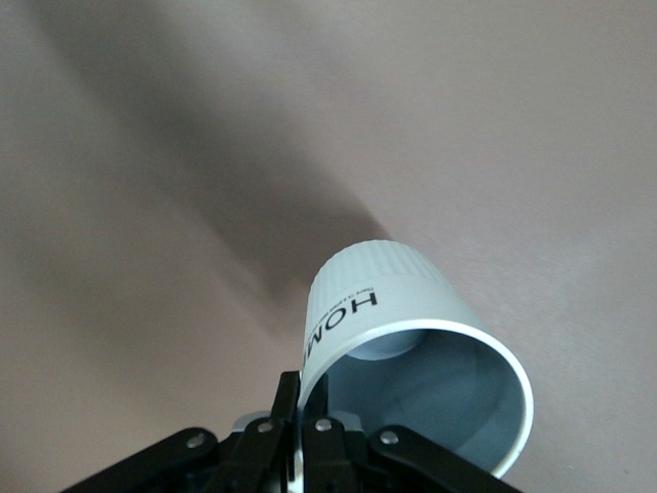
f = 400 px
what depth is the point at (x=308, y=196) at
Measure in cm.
The camera is separated from the point at (x=308, y=196) by 28.7 cm.
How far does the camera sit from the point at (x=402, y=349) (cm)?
From where the picture was taken, the point at (x=402, y=349) is about 22.6 cm away.
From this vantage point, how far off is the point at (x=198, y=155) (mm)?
Measured from the camera, the point at (x=198, y=155) is 292 mm away.
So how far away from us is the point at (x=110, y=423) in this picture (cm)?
Measured from the camera, the point at (x=110, y=423) is 32.8 cm away.
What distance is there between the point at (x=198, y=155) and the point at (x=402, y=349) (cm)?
A string stretched from the point at (x=198, y=155) to the point at (x=402, y=349) would measure 19.8 cm.
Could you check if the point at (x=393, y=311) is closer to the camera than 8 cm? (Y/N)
N.
